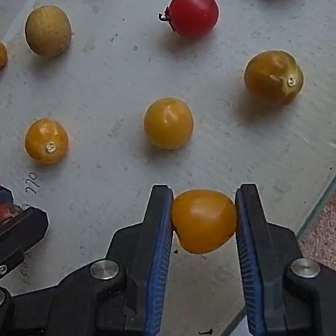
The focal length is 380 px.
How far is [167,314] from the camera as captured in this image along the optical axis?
168mm

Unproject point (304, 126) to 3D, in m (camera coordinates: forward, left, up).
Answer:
(0.151, -0.057, 0.017)

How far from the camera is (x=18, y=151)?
0.664 ft

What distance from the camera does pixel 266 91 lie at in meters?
0.140

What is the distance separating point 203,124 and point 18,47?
12.9 cm

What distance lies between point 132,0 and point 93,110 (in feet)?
0.199

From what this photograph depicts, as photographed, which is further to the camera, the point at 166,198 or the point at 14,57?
the point at 14,57

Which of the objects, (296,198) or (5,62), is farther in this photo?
(5,62)

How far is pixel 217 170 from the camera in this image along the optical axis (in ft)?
0.532

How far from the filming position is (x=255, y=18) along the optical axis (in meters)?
0.159

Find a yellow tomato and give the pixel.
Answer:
(203, 219)

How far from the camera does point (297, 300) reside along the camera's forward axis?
7.7 cm

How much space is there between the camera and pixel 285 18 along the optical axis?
15.4 cm

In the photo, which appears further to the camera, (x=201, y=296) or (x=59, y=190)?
(x=59, y=190)

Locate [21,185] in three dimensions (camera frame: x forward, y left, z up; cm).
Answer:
(20.0, 8.1, -1.2)

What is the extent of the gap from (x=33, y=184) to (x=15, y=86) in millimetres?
60

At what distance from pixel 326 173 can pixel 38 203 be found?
0.472 feet

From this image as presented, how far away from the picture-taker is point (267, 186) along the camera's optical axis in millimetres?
155
